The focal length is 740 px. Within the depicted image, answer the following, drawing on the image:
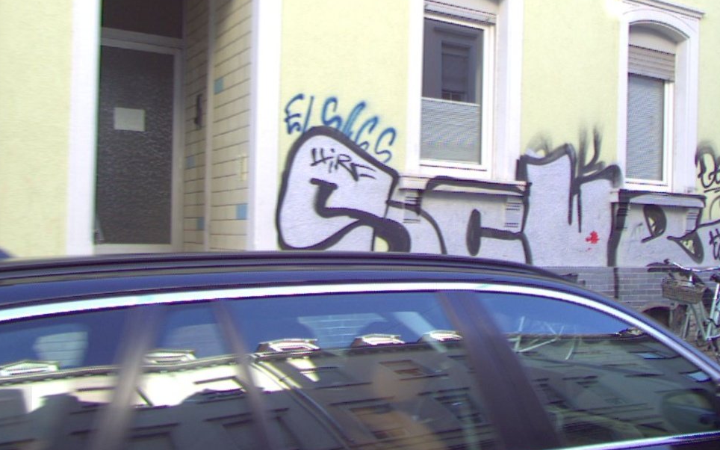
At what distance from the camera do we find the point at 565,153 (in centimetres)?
751

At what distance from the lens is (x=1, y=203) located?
493 cm

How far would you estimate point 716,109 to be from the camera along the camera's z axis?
29.2ft

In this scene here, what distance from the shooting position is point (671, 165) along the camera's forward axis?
28.2 ft

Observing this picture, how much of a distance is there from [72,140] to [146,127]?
2.63m

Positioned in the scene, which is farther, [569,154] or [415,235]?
[569,154]

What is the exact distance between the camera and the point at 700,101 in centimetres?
870

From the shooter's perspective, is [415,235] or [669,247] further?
[669,247]

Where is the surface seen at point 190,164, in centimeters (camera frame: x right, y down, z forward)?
(-175, -60, 756)

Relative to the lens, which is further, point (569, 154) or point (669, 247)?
point (669, 247)

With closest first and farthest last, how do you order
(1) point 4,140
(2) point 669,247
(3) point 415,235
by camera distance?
(1) point 4,140, (3) point 415,235, (2) point 669,247

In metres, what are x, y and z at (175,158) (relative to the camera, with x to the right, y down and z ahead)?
(-1.93, -0.66, 7.70)

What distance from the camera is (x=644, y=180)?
8.55 metres

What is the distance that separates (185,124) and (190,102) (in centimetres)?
25

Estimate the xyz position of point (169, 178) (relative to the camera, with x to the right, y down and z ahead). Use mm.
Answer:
(-1978, -468, 7657)

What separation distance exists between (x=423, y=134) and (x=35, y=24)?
11.4 feet

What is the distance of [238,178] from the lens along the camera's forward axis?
5978 millimetres

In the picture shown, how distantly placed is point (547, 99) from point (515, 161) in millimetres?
773

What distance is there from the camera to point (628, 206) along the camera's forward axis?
317 inches

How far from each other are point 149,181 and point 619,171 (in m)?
5.29

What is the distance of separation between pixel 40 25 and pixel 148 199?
112 inches

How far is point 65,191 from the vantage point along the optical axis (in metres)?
5.14

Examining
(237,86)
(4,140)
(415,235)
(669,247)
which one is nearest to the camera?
(4,140)
